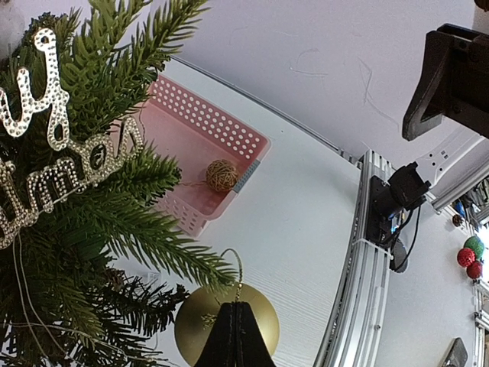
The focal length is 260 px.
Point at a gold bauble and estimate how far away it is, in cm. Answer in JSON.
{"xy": [191, 332], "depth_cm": 10.7}
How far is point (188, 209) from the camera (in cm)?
34.1
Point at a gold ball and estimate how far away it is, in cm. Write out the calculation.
Position in the image: (221, 173)
Edge pixels: (210, 187), (232, 164)
Size in pixels = √((232 − 210)² + (187 − 164)²) = 32 px
Physical size ≈ 5.3 cm
Depth = focal length × physical size / size in pixels = 260 × 5.3 / 32 = 43.1 cm
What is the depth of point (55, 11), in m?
0.351
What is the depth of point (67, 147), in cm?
6.4
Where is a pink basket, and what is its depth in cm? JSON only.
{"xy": [189, 129], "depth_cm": 52.4}
